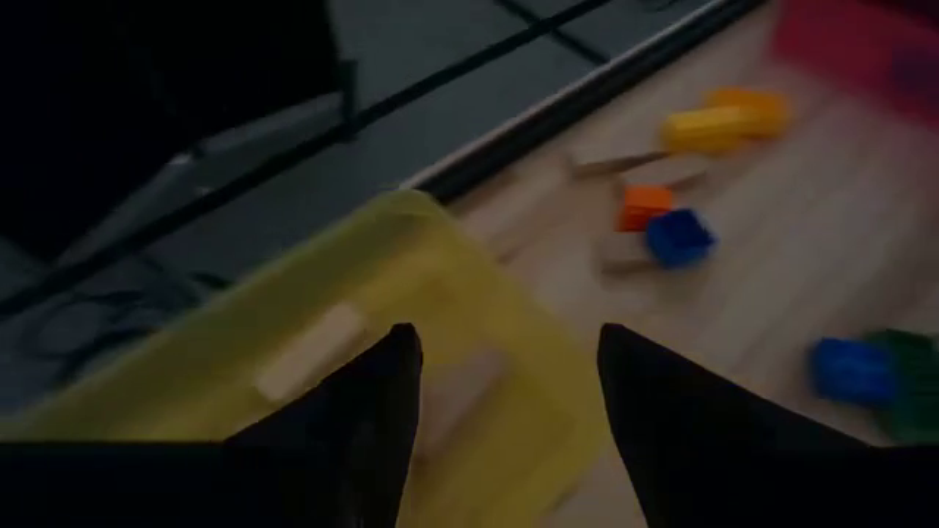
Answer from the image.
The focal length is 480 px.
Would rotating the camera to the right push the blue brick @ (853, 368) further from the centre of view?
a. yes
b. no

b

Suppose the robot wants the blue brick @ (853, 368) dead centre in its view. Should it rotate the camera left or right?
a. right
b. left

a

